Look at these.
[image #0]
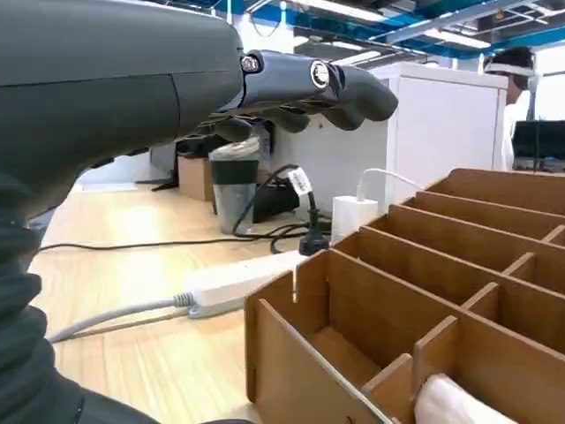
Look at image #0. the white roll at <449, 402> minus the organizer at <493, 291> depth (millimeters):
-20
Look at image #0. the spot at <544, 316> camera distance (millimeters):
132
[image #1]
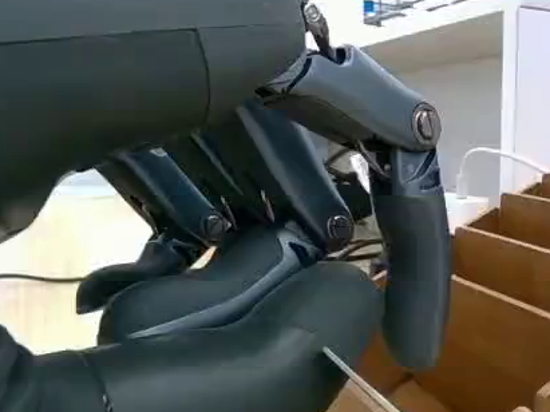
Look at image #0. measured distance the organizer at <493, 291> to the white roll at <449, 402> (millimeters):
48
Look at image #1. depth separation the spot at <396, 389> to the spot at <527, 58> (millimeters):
169
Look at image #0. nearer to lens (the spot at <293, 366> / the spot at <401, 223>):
spot at <293, 366>
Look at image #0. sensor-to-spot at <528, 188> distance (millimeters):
203
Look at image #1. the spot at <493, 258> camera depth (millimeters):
198
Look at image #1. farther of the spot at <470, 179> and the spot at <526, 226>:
spot at <470, 179>
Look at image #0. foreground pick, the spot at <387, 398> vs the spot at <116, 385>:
spot at <387, 398>
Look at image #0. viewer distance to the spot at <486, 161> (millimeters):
480
